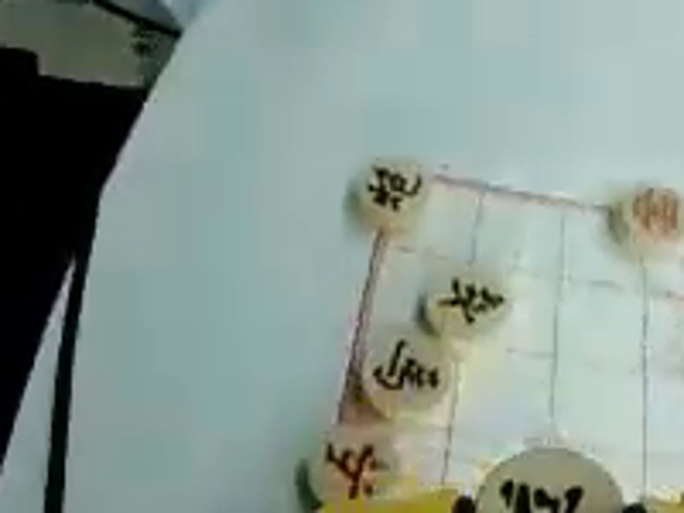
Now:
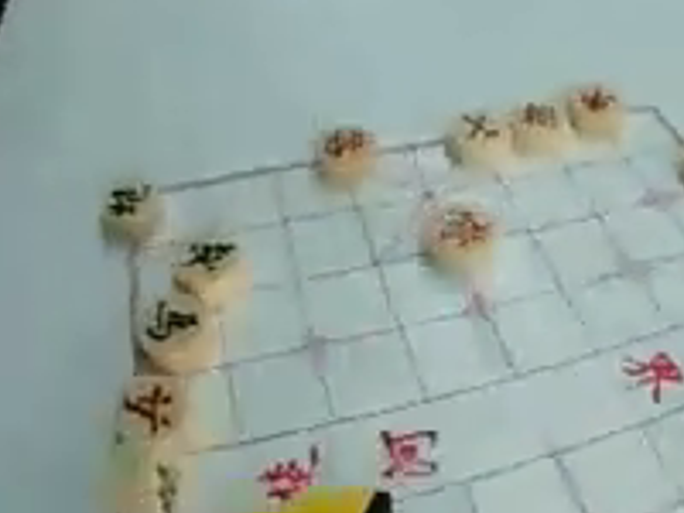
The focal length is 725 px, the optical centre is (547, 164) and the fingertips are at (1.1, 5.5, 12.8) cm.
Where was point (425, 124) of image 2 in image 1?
out of view
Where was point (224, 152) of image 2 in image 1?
[513, 157]
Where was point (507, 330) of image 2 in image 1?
out of view
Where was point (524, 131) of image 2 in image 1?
out of view
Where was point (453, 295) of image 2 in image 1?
out of view
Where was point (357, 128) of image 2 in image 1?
[672, 193]
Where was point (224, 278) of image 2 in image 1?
[481, 338]
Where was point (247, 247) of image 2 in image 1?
[515, 299]
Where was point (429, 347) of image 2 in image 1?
[665, 486]
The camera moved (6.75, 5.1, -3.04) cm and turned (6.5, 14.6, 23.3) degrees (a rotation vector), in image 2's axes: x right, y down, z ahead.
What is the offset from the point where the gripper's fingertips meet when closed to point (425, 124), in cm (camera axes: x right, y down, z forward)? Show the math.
Same point in image 1: out of view, so can't triangulate
Depth by eye ~ 33.0 cm
Right of the camera = (x - centre x) * depth / focal length = (425 - 547) * 33.0 / 725 = -5.6 cm
Down from the camera = (y - centre y) * depth / focal length = (124 - 164) * 33.0 / 725 = -1.8 cm
From the fingertips = (right, down, depth) - fingertips = (-5.6, -1.8, 33.0) - (1.1, 5.5, 12.8) = (-6.7, -7.3, 20.2) cm
If I closed now, would that point be between the fingertips? no
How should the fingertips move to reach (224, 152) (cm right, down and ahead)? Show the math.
Same point in image 1: (513, 157)
Lens distortion: large, but it mostly cancels out here
Without the rotation = (513, 157) rotated by (-6.5, -14.6, -23.3) degrees = (343, 293)
Parallax in y = 293 - 152 = 141 px
Pixels from centre = 293 - 164 = 129 px
Depth = (focal length * move down - pixels from centre * move ahead) / parallax = (725 * 5.1 - 129 * (-3.04)) / 141 = (3697.5 - (-392.16)) / 141 = 4089.66 / 141 = 29.0 cm
Right of the camera ~ -13.9 cm
Down from the camera ~ -0.6 cm
From the fingertips = (right, down, depth) - fingertips = (-13.9, -0.6, 29.0) - (1.1, 5.5, 12.8) = (-15.0, -6.1, 16.2) cm
If I closed now, would that point be between the fingertips? no
